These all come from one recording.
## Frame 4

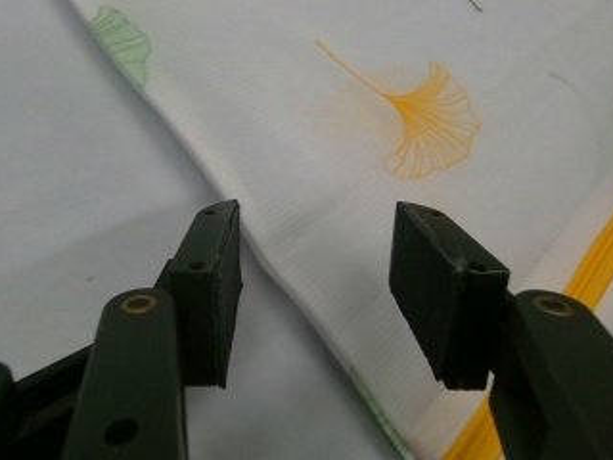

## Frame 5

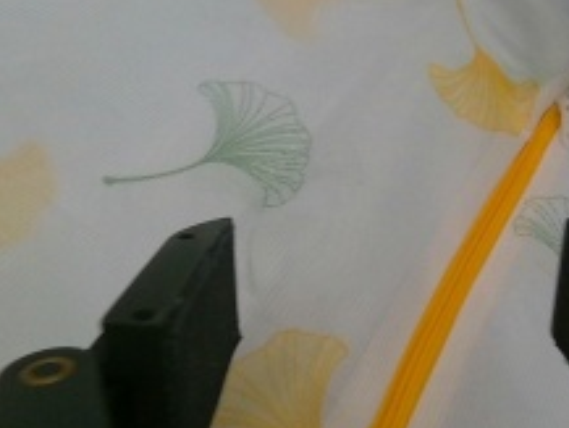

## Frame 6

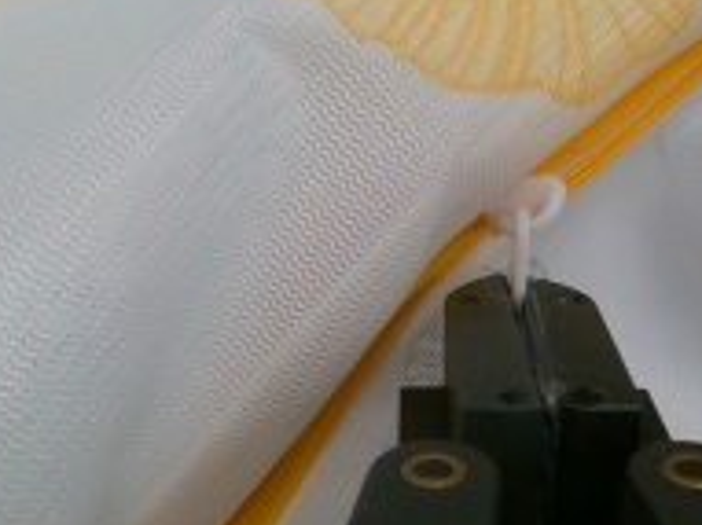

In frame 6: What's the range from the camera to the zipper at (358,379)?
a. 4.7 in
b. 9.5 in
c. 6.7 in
a.
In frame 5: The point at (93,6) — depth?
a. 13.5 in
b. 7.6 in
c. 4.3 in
b.
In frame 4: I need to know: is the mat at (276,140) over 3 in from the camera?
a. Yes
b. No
a.
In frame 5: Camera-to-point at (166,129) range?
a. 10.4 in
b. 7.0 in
b.
